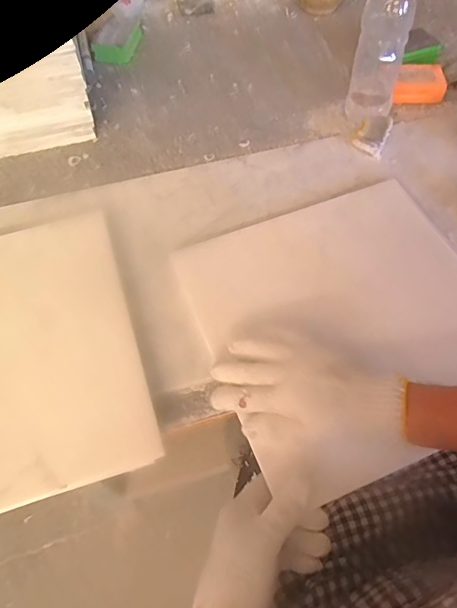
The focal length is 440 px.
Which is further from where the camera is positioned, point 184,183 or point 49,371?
point 184,183

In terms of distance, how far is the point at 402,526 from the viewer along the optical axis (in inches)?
16.52

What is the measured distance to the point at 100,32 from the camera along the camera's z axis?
731mm

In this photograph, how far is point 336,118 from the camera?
653 mm

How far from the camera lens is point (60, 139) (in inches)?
24.95

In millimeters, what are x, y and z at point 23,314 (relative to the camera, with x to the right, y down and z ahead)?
(-216, 12, 468)

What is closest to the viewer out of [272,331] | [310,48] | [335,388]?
[335,388]

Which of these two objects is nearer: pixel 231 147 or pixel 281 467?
pixel 281 467

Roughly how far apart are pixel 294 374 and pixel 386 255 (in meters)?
0.21

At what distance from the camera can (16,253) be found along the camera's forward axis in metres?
0.50

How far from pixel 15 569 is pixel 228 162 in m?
1.04

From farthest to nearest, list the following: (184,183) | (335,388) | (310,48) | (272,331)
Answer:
1. (310,48)
2. (184,183)
3. (272,331)
4. (335,388)

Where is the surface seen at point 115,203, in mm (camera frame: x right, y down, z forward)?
(-143, -126, 556)

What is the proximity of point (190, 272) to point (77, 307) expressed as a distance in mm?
128

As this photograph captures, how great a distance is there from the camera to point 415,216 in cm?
53.8

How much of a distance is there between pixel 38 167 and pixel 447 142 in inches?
22.40

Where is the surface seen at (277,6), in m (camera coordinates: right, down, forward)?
(0.091, -0.555, 0.823)

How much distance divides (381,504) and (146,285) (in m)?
0.33

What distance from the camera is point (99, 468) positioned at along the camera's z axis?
0.39 meters

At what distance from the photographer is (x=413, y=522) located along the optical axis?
16.56 inches

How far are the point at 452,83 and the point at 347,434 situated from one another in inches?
23.59

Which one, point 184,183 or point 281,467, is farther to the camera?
point 184,183

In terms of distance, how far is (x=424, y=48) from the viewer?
679 mm
